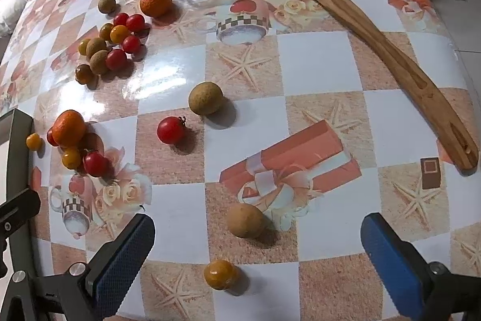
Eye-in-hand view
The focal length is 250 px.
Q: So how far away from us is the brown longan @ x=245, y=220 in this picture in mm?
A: 152
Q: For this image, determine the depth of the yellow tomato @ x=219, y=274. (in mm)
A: 148
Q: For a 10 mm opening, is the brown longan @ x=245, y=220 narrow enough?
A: No
